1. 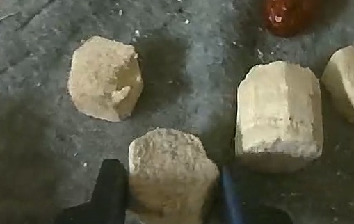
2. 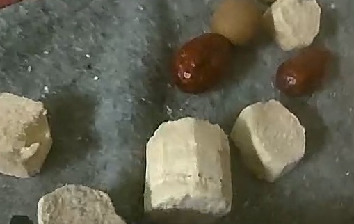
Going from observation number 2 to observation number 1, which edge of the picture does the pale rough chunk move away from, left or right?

left

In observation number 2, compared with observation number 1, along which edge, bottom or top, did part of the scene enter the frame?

top

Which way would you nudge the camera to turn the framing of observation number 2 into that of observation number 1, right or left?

left

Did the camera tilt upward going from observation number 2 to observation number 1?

no

